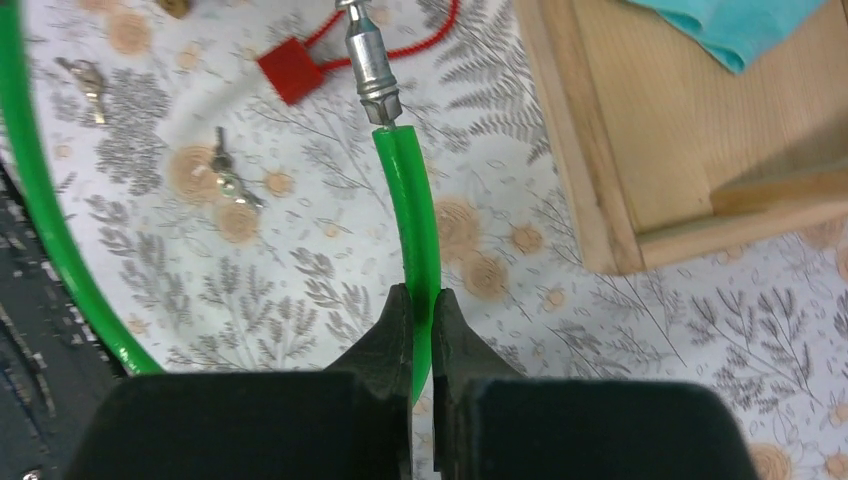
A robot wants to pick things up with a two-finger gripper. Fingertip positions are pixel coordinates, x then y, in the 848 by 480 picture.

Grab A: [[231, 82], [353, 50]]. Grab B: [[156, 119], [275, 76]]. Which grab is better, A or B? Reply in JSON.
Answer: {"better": "A", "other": "finger_hits_object"}

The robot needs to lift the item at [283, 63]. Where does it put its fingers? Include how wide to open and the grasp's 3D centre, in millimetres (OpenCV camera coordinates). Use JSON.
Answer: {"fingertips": [[258, 95], [331, 46]], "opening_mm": 58, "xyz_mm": [-87, -115, 283]}

